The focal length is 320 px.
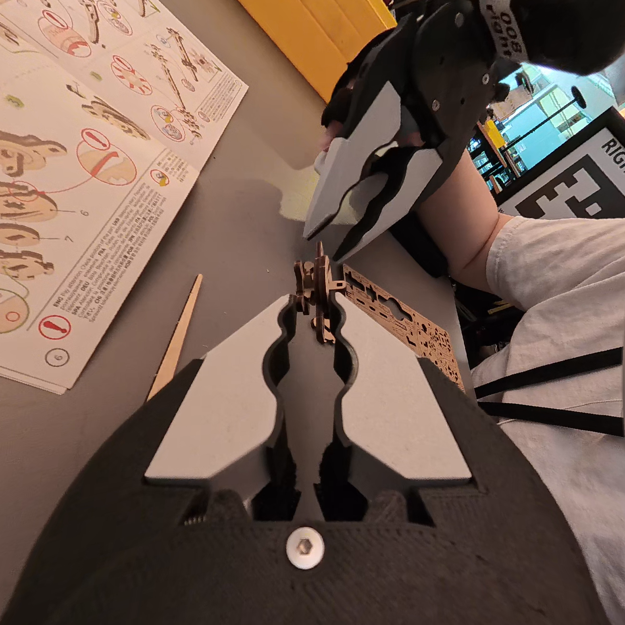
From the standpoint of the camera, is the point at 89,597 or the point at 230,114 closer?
the point at 89,597

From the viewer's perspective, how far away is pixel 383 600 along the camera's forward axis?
0.141ft

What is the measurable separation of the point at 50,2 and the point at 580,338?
18.22 inches

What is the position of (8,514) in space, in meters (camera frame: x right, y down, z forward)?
(-0.085, 0.056, 0.087)

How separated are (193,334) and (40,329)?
5.6 cm

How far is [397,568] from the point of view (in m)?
0.046

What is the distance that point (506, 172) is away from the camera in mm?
4150

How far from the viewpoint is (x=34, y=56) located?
14.2 cm

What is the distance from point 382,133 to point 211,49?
19.4 centimetres

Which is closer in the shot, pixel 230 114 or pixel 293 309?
pixel 293 309

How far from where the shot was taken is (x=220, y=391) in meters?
0.084

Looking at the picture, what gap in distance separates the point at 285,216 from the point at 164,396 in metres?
0.196

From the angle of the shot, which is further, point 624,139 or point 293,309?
point 624,139

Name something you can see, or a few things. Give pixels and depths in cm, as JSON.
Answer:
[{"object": "yellow box", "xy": [297, 6], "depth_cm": 37.1}]

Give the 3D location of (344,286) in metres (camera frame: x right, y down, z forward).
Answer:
(0.016, -0.012, 0.156)

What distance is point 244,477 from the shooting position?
0.067 metres

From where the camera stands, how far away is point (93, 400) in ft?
0.370

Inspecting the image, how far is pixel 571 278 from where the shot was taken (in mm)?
342
